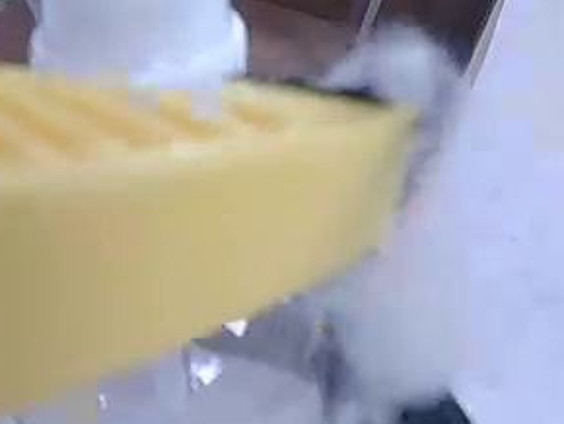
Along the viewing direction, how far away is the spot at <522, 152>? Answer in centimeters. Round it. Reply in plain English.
Depth: 33 cm.
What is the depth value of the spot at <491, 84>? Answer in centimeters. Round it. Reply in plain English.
36 cm or so.
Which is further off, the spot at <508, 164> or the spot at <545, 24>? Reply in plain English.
Probably the spot at <545, 24>.
